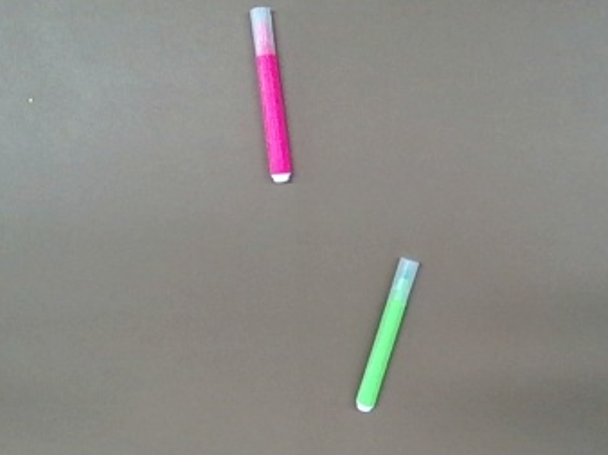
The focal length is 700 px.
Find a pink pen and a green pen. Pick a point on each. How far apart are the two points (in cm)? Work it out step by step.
Pink pen: pixel (259, 15), depth ≈ 52.9 cm
Green pen: pixel (407, 267), depth ≈ 56.2 cm
Gap across the image ≈ 22.4 cm
Depth gap = 56.2 - 52.9 = 3.3 cm
Straight-line distance = sqrt(gap across the image^2 + depth gap^2) = sqrt(22.4^2 + 3.3^2) = 22.6 cm
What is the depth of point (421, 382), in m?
0.580
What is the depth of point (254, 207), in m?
0.562
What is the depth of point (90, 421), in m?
0.598
